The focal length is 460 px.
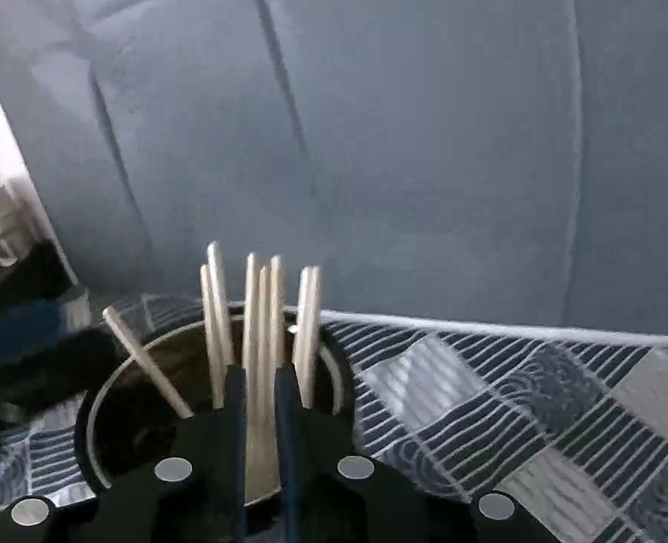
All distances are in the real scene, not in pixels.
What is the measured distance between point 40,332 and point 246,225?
27.2 centimetres

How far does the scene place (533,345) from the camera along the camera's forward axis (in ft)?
1.202

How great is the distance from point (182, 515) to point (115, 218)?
0.458m

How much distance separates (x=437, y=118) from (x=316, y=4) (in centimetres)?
11.1

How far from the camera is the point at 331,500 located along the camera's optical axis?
0.252ft

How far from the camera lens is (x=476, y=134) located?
11.59 inches

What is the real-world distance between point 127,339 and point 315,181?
0.713 feet

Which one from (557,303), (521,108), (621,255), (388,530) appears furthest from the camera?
(557,303)

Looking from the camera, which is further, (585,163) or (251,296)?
(585,163)

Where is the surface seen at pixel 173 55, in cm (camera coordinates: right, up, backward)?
(-12.3, 17.5, -32.7)

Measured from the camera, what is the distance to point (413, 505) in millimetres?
72

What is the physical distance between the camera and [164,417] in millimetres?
188

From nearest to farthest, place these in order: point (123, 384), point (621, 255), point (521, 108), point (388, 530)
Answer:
point (388, 530) < point (123, 384) < point (521, 108) < point (621, 255)

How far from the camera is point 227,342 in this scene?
0.195 meters

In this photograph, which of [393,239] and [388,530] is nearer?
[388,530]

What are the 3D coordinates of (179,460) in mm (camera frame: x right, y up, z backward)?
(-28, -36, -79)

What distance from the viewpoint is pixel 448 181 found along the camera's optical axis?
32.2cm

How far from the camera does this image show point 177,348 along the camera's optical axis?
19.4cm

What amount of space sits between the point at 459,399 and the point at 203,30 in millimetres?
340

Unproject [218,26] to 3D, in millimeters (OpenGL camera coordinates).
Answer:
(-79, 182, -300)

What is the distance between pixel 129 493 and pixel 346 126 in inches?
11.61

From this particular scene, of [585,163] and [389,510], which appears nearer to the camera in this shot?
[389,510]

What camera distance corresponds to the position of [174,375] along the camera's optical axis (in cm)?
19.4
